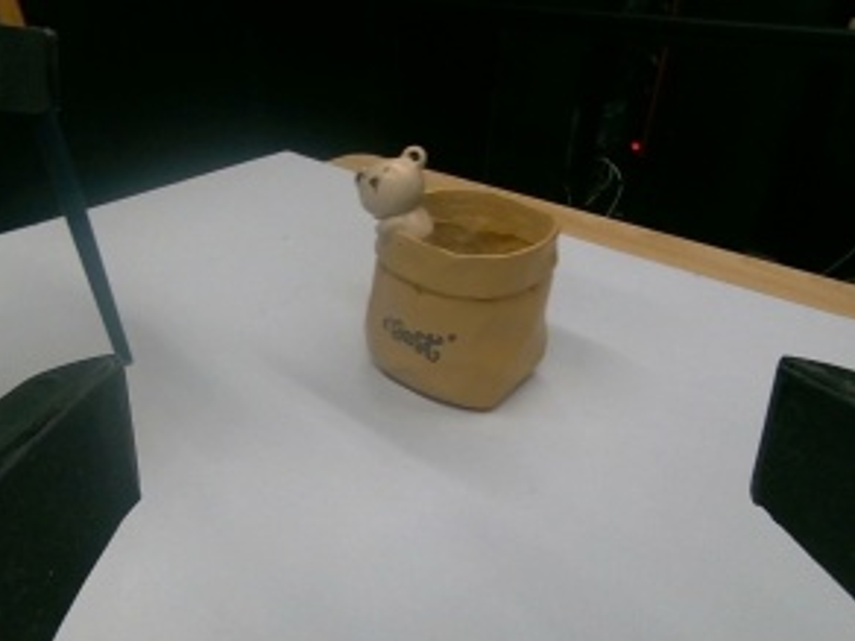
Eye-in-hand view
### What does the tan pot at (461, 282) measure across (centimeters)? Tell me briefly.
A grasp on the tan pot at (461, 282) requires a jaw opening of about 7.5 centimeters.

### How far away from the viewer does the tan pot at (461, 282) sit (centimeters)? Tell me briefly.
Looking through the camera, the tan pot at (461, 282) is about 25.0 centimeters away.

